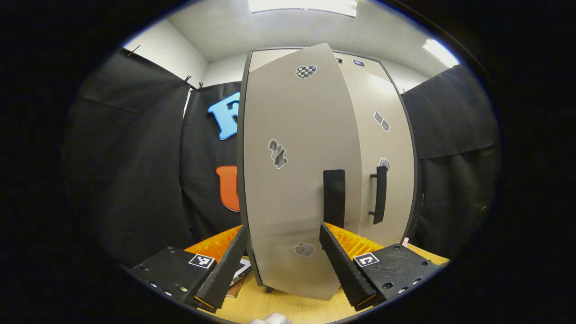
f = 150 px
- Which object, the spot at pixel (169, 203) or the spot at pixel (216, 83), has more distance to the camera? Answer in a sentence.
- Of the pair the spot at pixel (169, 203) and the spot at pixel (216, 83), the one farther out is the spot at pixel (216, 83).
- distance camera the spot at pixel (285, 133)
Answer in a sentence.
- In this image, the depth of the spot at pixel (285, 133) is roughly 0.266 meters.
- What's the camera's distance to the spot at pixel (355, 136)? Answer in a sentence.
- The camera sees the spot at pixel (355, 136) at a depth of 0.210 meters.
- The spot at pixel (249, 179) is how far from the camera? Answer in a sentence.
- The distance from the camera to the spot at pixel (249, 179) is 0.297 meters.
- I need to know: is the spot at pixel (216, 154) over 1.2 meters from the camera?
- No.
